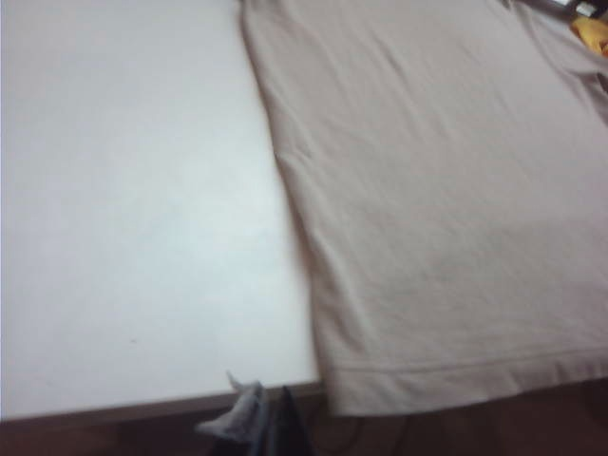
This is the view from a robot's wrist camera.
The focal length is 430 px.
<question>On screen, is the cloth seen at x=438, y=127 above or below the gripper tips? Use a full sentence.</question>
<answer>The cloth seen at x=438, y=127 appears above the gripper tips in the shot.</answer>
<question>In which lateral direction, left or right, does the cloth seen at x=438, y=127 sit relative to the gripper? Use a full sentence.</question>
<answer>Measured against the claw, the cloth seen at x=438, y=127 lies right.</answer>
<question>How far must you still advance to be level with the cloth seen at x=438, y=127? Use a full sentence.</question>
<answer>Looking down the gripper's axis, the fingertips are behind the cloth seen at x=438, y=127 by 30.2 centimetres.</answer>
